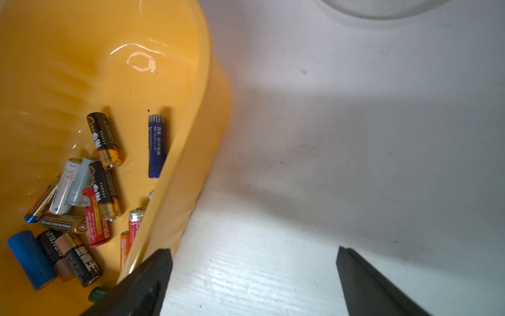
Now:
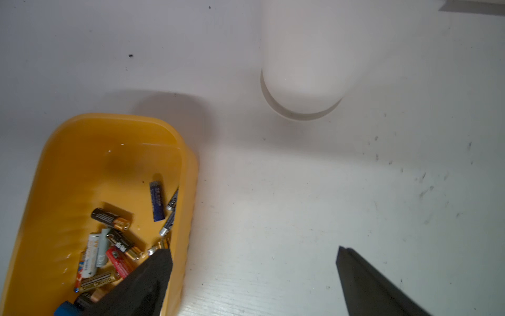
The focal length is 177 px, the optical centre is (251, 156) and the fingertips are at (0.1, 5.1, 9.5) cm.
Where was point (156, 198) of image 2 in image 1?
[154, 142]
